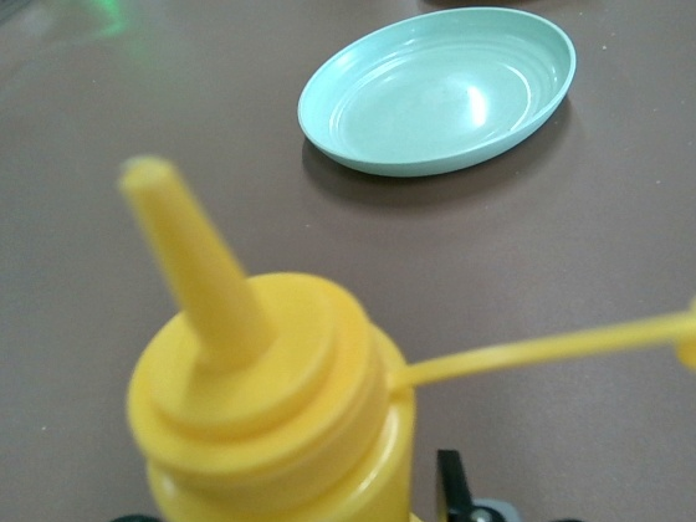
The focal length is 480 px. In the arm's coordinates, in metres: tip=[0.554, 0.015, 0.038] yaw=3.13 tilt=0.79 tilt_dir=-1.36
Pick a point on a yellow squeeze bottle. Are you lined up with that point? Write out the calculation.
Yellow squeeze bottle: at (271, 403)
Spot straight below the gripper: (369, 475)
Gap right in the picture: about 0.015 m (as if seen from straight overhead; perspective puts the point's pixel left of the landing spot)
Gap up in the picture: about -0.021 m (as if seen from straight overhead; perspective puts the point's pixel above the landing spot)
Picture right, in the arm's axes = (cos(yaw), sin(yaw)) = (cos(3.13), sin(3.13)) = (-1.000, 0.012)
Picture up, in the arm's axes = (-sin(yaw), cos(yaw)) = (-0.012, -1.000)
Move = gap right * picture right + gap up * picture up = 0.015 * (-1.000, 0.012) + (-0.021) * (-0.012, -1.000) = (-0.015, 0.021) m
Goal = tip + move = (0.554, 0.015) + (-0.015, 0.021) = (0.539, 0.036) m
Distance to move = sqrt((-0.015)^2 + 0.021^2) = 0.026 m
Lined up (within 0.02 m)? 0.026 >= 0.02, so no
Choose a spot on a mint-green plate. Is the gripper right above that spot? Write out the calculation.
Mint-green plate: at (438, 92)
Spot straight below the gripper: (369, 475)
Gap right in the picture: about 0.037 m
Gap up in the picture: about 0.294 m
Picture right, in the arm's axes = (cos(yaw), sin(yaw)) = (cos(3.13), sin(3.13)) = (-1.000, 0.012)
Picture up, in the arm's axes = (-sin(yaw), cos(yaw)) = (-0.012, -1.000)
Move = gap right * picture right + gap up * picture up = 0.037 * (-1.000, 0.012) + 0.294 * (-0.012, -1.000) = (-0.041, -0.294) m
Goal = tip + move = (0.554, 0.015) + (-0.041, -0.294) = (0.513, -0.279) m
Distance to move = sqrt((-0.041)^2 + (-0.294)^2) = 0.297 m
Lined up (within 0.02 m)? 0.297 >= 0.02, so no
